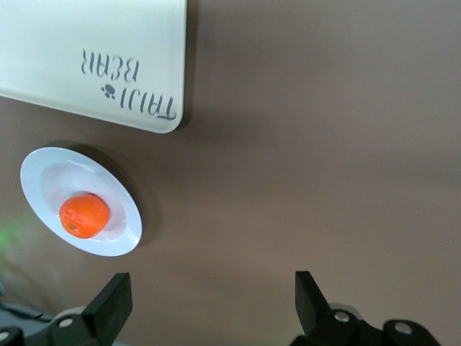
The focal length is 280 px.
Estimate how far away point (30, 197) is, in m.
0.472
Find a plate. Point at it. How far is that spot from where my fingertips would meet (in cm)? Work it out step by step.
Where the fingertips would meet: at (213, 275), depth: about 16.4 cm
Plate: at (42, 167), depth: about 43.4 cm
Ahead = object depth - fingertip depth = 43.4 - 16.4 = 27.0 cm
Right of the fingertips: about -28.8 cm
Down from the fingertips: about -7.0 cm
Straight-line distance = sqrt(ahead^2 + right^2 + down^2) = sqrt(27.0^2 + (-28.8)^2 + (-7.0)^2) = 40.1 cm
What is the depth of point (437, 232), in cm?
34.9
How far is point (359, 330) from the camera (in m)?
0.098
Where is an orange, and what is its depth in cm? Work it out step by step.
Pixel: (83, 215)
Edges: (68, 231), (100, 198)
Apparent span = sqrt((100 - 68)^2 + (231 - 198)^2) = 46 px
Actual span: about 7.1 cm
Depth = focal length * actual span / apparent span = 280 * 7.1 / 46 = 43.2 cm
